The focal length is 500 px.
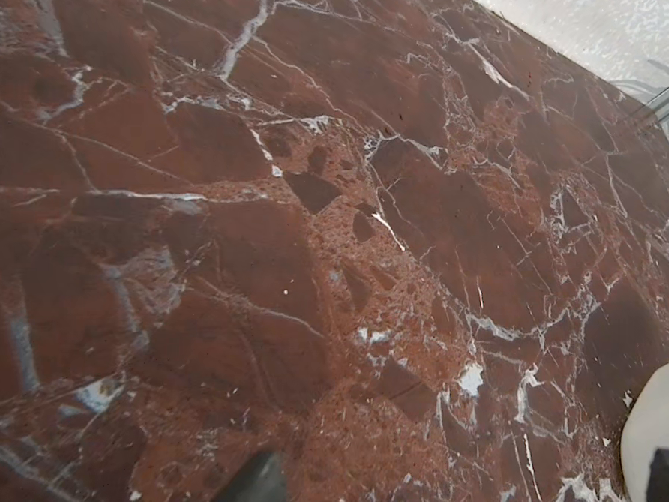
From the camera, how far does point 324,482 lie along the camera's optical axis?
0.724ft

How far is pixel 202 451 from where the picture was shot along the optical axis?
8.11 inches

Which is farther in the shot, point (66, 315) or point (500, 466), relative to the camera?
point (500, 466)

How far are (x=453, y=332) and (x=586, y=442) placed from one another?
11.6cm

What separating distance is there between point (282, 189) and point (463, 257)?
0.402ft

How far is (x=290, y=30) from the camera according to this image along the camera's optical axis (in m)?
0.326

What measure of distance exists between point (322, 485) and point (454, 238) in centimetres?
16.1

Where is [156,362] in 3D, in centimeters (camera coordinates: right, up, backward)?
(-6.0, -3.6, -21.2)

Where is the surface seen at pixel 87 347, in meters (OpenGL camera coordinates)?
(-0.079, -0.029, -0.204)

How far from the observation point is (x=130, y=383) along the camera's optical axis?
0.671 feet

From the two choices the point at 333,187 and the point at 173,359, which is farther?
the point at 333,187

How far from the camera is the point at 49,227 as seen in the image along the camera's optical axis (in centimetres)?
21.4

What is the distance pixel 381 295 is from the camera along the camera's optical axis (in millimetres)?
274

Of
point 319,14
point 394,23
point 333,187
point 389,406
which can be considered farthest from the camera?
point 394,23

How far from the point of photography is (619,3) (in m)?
0.568

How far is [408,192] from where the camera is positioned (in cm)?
31.9

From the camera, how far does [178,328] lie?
0.220 meters

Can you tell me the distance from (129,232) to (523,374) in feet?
0.729

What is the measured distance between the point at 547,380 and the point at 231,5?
289mm

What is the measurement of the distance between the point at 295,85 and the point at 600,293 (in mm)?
284

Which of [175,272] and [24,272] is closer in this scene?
[24,272]

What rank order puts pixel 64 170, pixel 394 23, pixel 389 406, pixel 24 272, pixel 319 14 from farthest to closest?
pixel 394 23
pixel 319 14
pixel 389 406
pixel 64 170
pixel 24 272

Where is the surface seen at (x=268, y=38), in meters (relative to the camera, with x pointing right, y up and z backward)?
(-0.037, 0.120, -0.312)
